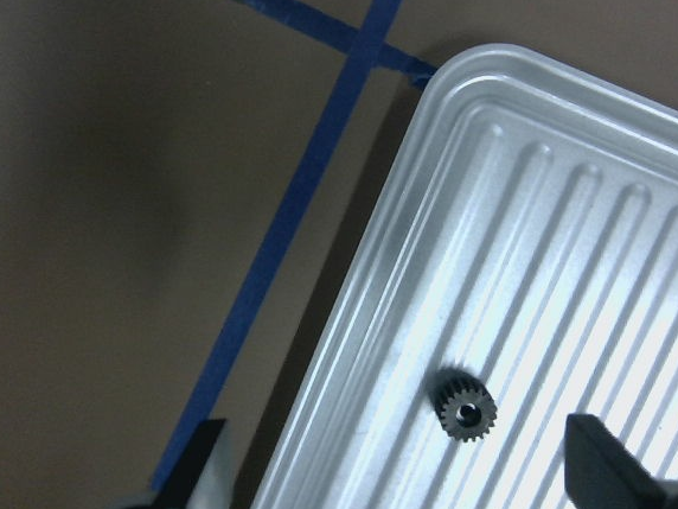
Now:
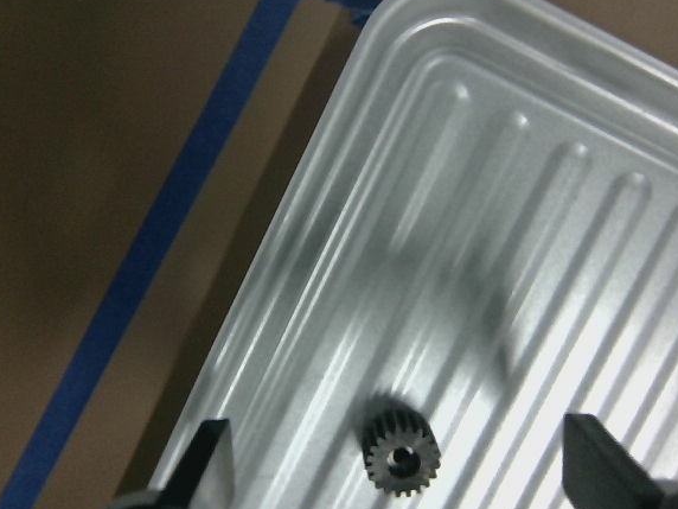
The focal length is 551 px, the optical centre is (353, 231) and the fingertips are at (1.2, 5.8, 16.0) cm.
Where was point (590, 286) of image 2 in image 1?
[607, 274]
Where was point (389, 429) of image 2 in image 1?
[457, 391]
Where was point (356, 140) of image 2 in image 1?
[419, 173]
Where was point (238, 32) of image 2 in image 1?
[326, 98]
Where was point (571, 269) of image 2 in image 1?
[591, 262]
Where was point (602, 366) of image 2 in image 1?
[620, 335]
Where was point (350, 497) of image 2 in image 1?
[426, 446]
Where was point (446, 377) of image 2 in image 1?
[497, 350]
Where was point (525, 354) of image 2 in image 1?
[558, 329]
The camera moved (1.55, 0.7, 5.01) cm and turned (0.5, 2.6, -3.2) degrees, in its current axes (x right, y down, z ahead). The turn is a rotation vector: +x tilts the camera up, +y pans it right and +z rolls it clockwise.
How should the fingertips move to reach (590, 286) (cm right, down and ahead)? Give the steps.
Same point in image 1: (607, 274)
Lens distortion: small
Without the rotation = (607, 274) rotated by (-0.5, -2.6, 3.2) degrees = (575, 291)
Disparity in x = 575 - 590 = -15 px
Pixels from centre = 575 - 353 = 222 px
Depth = (focal length * move right - pixels from centre * move ahead) / disparity = (551 * 1.55 - 222 * 5.01) / (-15) = (854.05 - 1112.22) / (-15) = -258.17 / (-15) = 17.2 cm
Right of the camera = (x - centre x) * depth / focal length = (590 - 353) * 17.2 / 551 = 7.4 cm
Down from the camera = (y - centre y) * depth / focal length = (286 - 231) * 17.2 / 551 = 1.7 cm
Offset = (right, down, depth) - fingertips = (7.4, 1.7, 17.2) - (1.2, 5.8, 16.0) = (6.2, -4.1, 1.2) cm
If I closed now, would that point be between the fingertips? no
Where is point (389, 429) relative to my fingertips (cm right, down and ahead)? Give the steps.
Same point in image 1: (457, 391)
Lens distortion: small
Without the rotation = (457, 391) rotated by (-0.5, -2.6, 3.2) degrees = (422, 400)
Disparity in x = 422 - 389 = 33 px
Pixels from centre = 422 - 353 = 69 px
Depth = (focal length * move right - pixels from centre * move ahead) / disparity = (551 * 1.55 - 69 * 5.01) / 33 = (854.05 - 345.69) / 33 = 508.36 / 33 = 15.4 cm
Right of the camera = (x - centre x) * depth / focal length = (389 - 353) * 15.4 / 551 = 1.0 cm
Down from the camera = (y - centre y) * depth / focal length = (429 - 231) * 15.4 / 551 = 5.5 cm
Offset = (right, down, depth) - fingertips = (1.0, 5.5, 15.4) - (1.2, 5.8, 16.0) = (-0.2, -0.3, -0.6) cm
If I closed now, would that point be between the fingertips? yes
